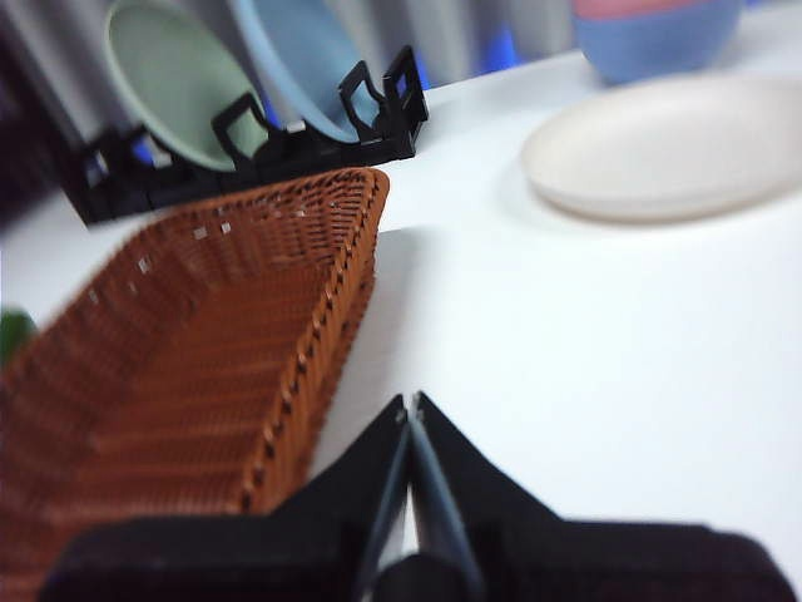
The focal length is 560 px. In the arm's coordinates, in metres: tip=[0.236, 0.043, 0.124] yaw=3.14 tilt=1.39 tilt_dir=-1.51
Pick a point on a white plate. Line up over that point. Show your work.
White plate: at (663, 146)
Where the gripper would land: below the image
Offset right in the image ≈ 0.166 m
Offset up in the image ≈ 0.328 m
Image right, in the arm's axes = (cos(yaw), sin(yaw)) = (cos(3.14), sin(3.14)) = (-1.000, 0.002)
Image up, in the arm's axes = (-sin(yaw), cos(yaw)) = (-0.002, -1.000)
Move = offset right × image right + offset up × image up = 0.166 × (-1.000, 0.002) + 0.328 × (-0.002, -1.000) = (-0.167, -0.328) m
New position = tip + move = (0.236, 0.043) + (-0.167, -0.328) = (0.069, -0.285) m
Length of the move = √((-0.167)² + (-0.328)²) = 0.368 m
Lined up to begin with (within 0.02 m)? 0.368 ≥ 0.02, so no
